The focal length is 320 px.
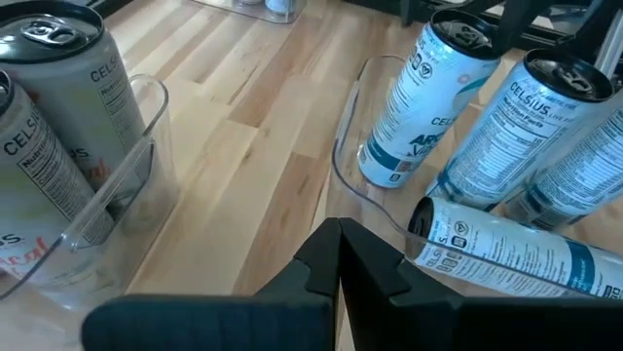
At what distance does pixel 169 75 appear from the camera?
0.384 meters

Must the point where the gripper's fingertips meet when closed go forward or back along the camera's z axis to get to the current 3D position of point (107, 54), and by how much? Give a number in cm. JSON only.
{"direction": "forward", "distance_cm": 4.7}

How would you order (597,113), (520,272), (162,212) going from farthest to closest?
(162,212) → (520,272) → (597,113)

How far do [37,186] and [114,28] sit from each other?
1.271 ft

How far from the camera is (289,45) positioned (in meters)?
0.464

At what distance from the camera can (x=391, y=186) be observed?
1.047 feet

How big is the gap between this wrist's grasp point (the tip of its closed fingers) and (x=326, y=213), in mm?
188

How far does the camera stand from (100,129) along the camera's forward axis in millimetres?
171

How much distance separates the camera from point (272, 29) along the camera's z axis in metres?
0.484

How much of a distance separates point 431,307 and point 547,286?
0.259 metres

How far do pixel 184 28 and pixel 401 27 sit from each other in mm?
359

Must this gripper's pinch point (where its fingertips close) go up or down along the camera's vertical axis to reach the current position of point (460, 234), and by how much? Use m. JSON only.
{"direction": "down", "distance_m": 0.023}

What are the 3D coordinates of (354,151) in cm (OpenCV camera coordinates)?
(4.5, -3.0, 35.1)

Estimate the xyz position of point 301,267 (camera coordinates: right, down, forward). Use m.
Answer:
(-0.003, 0.020, 0.069)

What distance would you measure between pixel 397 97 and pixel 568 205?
162 millimetres

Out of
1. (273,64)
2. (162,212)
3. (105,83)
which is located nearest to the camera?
(105,83)

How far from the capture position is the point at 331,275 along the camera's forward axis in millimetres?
66

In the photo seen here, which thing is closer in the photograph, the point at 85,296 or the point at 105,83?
the point at 105,83

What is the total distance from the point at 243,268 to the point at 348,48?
0.371m

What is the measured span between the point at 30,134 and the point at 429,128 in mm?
238

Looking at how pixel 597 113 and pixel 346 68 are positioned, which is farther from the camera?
pixel 346 68

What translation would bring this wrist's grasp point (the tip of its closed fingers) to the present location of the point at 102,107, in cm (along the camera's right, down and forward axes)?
(-12.2, -5.6, 5.5)

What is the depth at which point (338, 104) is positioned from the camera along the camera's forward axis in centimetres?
39.6

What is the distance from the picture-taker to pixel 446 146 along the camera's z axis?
0.378 meters

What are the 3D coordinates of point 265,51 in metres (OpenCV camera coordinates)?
(-0.069, -0.180, 0.446)

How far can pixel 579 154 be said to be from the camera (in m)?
0.229
